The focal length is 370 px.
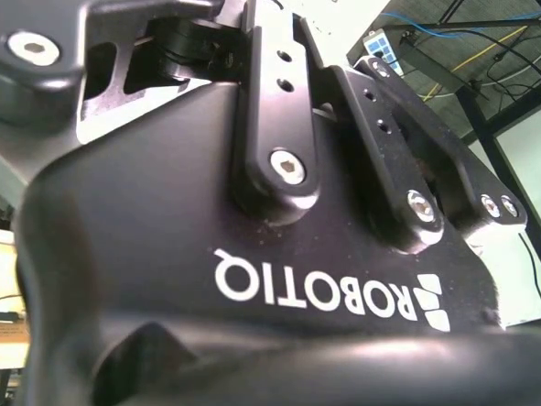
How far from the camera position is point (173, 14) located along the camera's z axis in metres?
0.104

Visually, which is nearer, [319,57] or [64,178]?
[64,178]

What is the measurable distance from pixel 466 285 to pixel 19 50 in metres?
0.107

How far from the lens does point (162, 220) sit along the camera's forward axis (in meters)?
0.063

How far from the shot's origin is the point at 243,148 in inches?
2.92

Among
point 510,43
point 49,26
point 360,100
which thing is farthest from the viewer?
point 510,43

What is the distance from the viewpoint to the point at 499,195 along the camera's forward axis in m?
0.113

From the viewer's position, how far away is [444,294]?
0.082m

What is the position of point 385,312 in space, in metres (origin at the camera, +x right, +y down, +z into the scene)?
(0.023, 0.022, 0.072)

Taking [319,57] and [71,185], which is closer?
[71,185]

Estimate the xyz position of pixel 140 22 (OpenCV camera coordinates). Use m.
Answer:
(-0.034, -0.047, 0.093)

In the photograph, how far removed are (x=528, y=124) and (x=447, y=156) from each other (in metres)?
1.608

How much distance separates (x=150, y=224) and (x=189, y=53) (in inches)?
3.20

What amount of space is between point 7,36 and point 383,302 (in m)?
0.087

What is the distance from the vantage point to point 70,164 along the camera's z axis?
6.2cm

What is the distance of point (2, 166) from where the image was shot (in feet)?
0.227

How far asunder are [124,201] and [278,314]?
3.3cm

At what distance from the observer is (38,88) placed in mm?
64

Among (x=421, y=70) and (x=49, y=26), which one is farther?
(x=421, y=70)

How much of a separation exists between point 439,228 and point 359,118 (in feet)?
0.118

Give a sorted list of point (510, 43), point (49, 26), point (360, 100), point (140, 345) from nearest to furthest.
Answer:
point (140, 345) < point (49, 26) < point (360, 100) < point (510, 43)

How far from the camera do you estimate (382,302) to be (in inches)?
2.88

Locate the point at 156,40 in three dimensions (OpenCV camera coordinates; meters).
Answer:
(-0.036, -0.052, 0.115)
